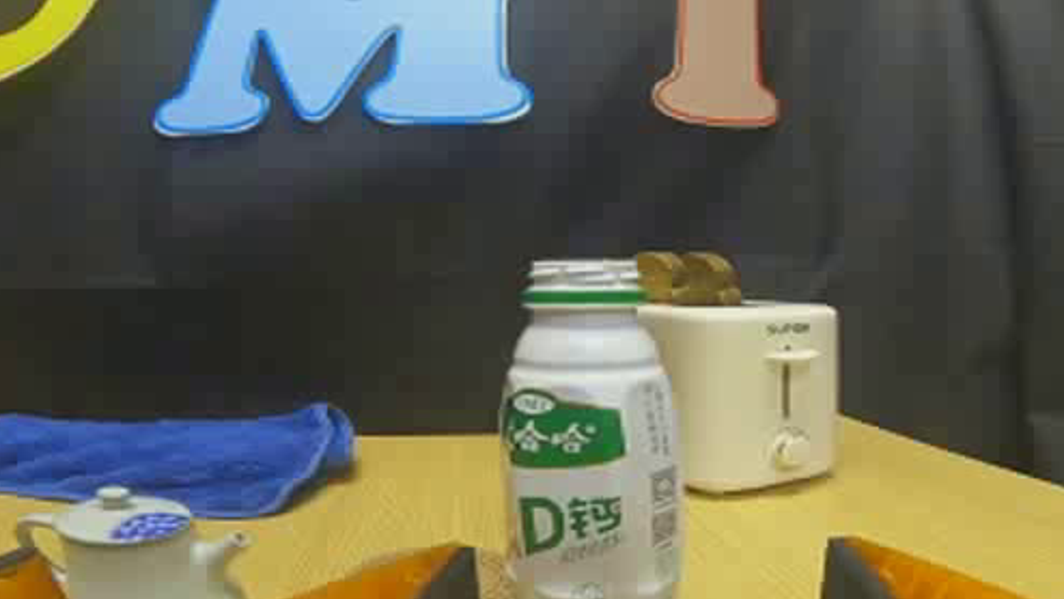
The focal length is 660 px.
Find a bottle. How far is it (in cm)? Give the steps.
Location: (589, 414)
Edge pixels: (507, 477), (679, 467)
Apparent span = √((679 - 507)² + (477 - 467)²) = 172 px
Actual span ≈ 6.0 cm
Distance = focal length × actual span / apparent span = 660 × 6.0 / 172 = 23.0 cm
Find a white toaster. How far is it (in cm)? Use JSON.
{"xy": [750, 356], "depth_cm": 43.7}
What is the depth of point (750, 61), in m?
0.62
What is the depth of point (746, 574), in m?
0.32
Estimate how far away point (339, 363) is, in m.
0.56
